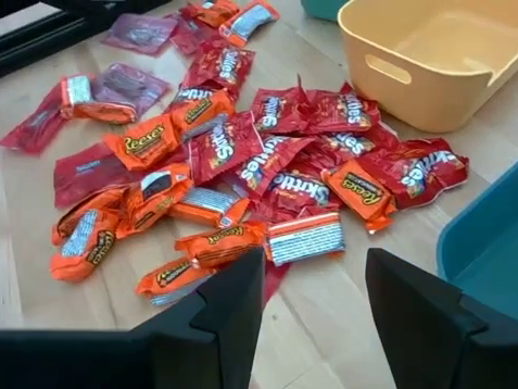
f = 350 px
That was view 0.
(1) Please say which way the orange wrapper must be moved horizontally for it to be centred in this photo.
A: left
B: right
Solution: A: left
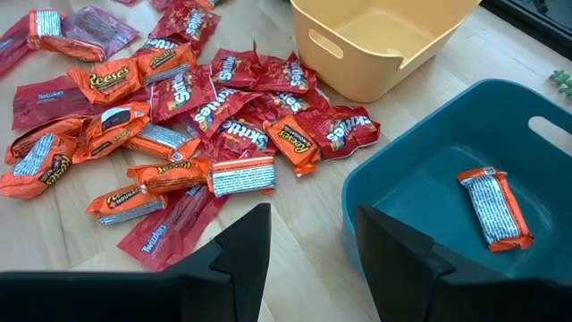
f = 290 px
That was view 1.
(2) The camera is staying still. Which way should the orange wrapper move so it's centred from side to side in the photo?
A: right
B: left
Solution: A: right
